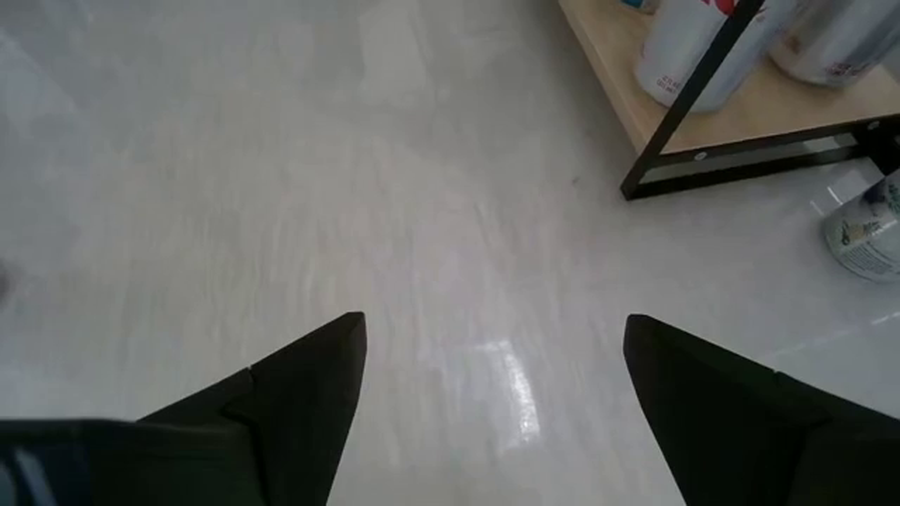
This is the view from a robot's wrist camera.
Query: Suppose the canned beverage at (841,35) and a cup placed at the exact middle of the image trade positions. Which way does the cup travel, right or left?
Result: Right
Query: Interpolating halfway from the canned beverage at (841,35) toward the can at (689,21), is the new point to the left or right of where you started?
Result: Left
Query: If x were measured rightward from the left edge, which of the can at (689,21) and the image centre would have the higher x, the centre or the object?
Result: The object
